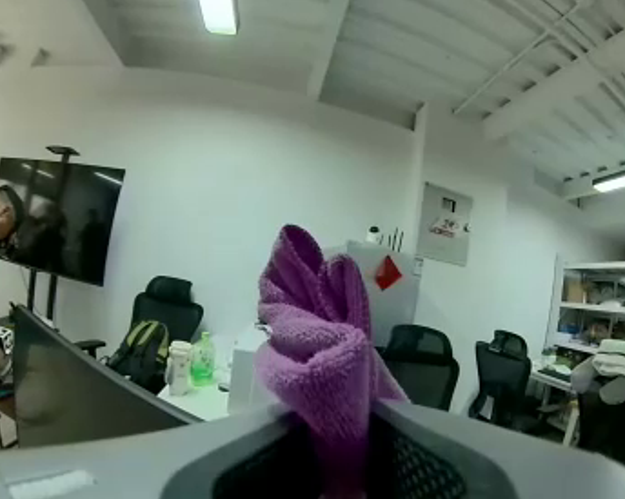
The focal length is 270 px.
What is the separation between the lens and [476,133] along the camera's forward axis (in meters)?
1.984

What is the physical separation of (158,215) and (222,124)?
780 millimetres

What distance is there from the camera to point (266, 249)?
1.878m

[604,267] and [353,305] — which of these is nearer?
[353,305]

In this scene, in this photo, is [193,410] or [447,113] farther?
[447,113]

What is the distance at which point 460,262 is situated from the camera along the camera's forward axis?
6.085 feet

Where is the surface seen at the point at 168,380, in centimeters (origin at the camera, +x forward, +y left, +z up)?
(88.4, 52.8, -45.5)

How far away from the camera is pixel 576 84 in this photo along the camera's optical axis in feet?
3.455

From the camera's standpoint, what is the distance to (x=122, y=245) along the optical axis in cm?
175.8

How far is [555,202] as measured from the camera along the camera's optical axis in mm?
2292

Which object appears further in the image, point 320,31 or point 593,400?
point 320,31

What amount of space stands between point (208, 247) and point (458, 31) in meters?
2.080

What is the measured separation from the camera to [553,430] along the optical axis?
1.732 meters

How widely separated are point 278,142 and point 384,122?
2.826ft

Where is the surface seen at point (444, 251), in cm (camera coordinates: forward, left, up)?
(184.3, -95.1, -0.5)

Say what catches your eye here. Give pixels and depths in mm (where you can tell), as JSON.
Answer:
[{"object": "monitor", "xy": [84, 392]}, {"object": "purple cloth", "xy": [322, 392], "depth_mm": 70}]

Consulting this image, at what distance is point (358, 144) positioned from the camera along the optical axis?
202.7 centimetres

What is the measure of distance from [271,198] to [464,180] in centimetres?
147.2
